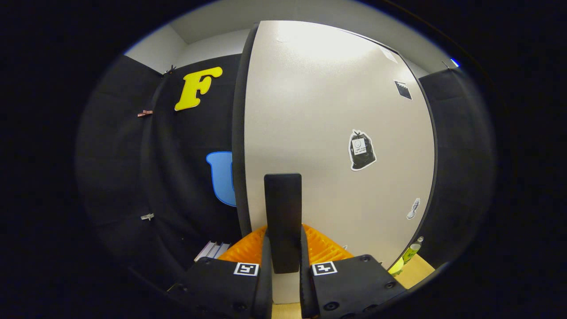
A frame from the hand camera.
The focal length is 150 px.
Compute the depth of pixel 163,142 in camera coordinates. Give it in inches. 22.7
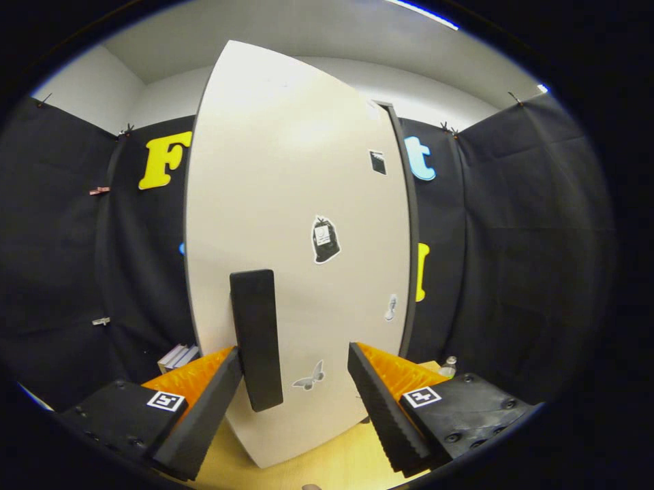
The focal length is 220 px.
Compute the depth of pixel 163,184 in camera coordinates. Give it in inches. 29.2
